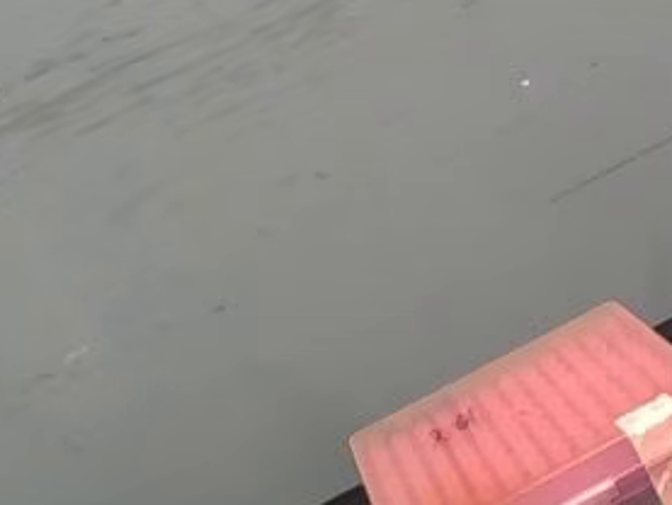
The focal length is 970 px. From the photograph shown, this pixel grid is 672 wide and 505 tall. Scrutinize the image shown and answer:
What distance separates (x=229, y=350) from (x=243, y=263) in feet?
0.210

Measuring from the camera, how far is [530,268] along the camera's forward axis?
2.268ft

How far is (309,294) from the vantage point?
67.8 centimetres

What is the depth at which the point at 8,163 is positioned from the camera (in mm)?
630

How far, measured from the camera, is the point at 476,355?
688 mm

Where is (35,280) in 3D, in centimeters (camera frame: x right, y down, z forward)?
(-18.9, 1.8, 65.4)

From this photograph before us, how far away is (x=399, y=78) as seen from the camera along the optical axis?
25.10 inches

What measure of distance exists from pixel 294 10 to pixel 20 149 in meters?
0.188

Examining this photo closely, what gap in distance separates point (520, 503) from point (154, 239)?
39.8cm

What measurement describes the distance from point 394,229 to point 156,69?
18.5 cm

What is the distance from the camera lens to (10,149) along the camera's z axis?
627mm

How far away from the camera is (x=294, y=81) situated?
2.072ft

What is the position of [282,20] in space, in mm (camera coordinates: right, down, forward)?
(-32, -146, 620)

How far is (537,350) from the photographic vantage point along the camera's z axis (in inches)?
15.23

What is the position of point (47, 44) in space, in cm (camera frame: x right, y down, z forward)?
(-16.9, -12.4, 61.1)

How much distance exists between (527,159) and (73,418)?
1.171 feet

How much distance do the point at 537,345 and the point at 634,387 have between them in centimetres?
7.2

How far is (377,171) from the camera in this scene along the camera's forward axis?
0.656m
